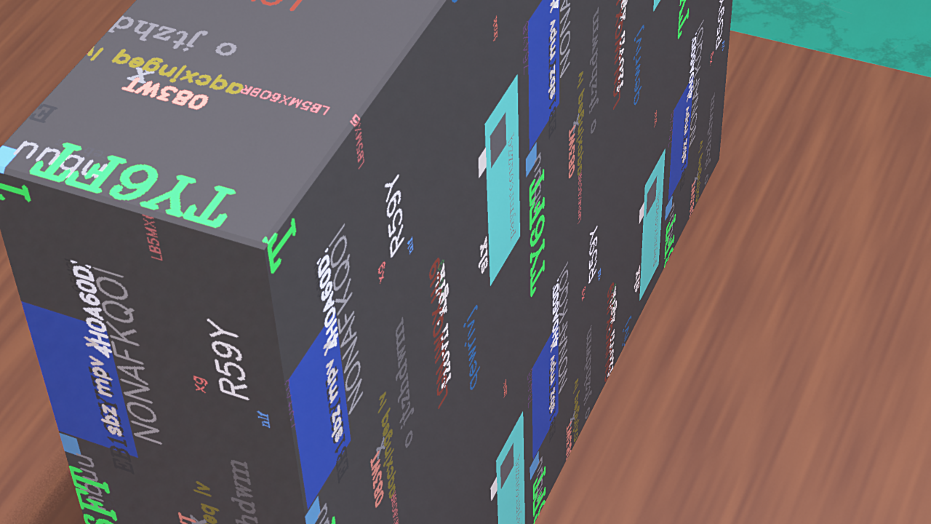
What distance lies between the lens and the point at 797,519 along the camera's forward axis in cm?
52.0

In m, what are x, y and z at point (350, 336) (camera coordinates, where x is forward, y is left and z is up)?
(0.347, 0.022, -0.014)

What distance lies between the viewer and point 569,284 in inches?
19.19

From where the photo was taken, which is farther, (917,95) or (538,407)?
(917,95)

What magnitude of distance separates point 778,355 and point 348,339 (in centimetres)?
24.9

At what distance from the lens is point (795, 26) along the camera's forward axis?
2210mm

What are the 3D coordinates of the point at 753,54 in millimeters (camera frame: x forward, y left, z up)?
(670, -105, 76)

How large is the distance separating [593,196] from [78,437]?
17.2 cm

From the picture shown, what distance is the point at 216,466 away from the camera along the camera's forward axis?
1.152 feet

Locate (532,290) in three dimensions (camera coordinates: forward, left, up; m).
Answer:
(0.455, -0.017, -0.007)

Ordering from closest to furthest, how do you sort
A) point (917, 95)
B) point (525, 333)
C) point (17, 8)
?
point (525, 333) < point (917, 95) < point (17, 8)

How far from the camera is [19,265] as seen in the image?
1.092ft

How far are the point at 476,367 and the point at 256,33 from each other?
11.8 centimetres

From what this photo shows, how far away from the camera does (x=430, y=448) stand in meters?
0.412

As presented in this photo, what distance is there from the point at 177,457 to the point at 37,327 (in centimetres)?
3.7

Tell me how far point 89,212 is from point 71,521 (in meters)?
0.236

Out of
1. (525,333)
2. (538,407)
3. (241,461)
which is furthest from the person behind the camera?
(538,407)

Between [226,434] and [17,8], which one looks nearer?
[226,434]

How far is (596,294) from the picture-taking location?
0.517 meters

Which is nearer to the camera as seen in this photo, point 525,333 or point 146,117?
point 146,117

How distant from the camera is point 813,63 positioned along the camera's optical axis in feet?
2.184

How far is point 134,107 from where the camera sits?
12.85 inches

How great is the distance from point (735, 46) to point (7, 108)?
0.873ft
